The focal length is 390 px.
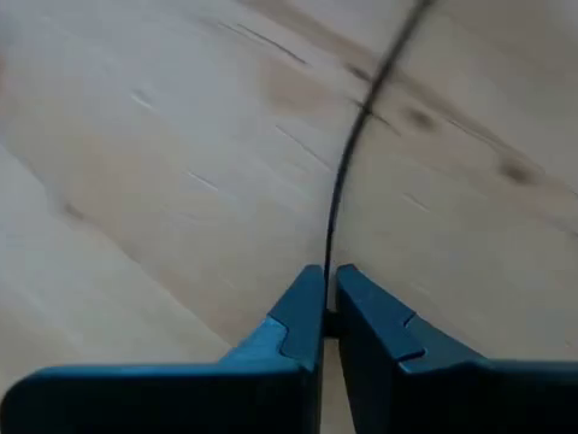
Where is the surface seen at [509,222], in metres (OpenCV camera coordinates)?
(0.051, 0.001, 0.089)

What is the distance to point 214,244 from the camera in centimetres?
11.7

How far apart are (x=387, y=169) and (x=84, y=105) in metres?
0.104

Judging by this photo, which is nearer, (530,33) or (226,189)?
(530,33)

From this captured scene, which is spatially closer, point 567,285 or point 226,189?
point 567,285

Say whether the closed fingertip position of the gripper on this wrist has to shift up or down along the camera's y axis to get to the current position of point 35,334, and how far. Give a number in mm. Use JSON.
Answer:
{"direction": "down", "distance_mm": 24}

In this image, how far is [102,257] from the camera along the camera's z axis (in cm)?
13.2

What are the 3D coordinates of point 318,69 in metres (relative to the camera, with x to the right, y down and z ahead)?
(0.008, -0.040, 0.105)

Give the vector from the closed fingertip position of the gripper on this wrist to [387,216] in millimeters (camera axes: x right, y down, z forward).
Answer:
(13, -19, -10)

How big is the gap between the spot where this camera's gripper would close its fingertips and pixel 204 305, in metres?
0.040

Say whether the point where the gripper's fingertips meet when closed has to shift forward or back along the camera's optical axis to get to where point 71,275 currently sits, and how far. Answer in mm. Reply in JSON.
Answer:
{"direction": "forward", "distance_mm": 28}

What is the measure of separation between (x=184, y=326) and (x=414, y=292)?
0.228 ft

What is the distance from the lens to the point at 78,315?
13.6 centimetres

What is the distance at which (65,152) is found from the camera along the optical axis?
0.136m

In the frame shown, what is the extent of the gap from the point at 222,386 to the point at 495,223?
7.9 centimetres

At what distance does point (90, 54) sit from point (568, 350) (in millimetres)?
161

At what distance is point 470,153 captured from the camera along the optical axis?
3.62 inches

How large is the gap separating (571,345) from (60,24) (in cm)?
17.9

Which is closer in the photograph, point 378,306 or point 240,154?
point 378,306

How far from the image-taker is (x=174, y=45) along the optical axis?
0.120 meters

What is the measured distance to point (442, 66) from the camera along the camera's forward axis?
0.308 feet

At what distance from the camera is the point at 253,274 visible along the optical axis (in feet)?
0.369

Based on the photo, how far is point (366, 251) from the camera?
0.332ft

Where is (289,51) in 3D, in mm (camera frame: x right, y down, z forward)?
(0, -46, 107)

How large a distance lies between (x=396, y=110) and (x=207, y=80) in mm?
56
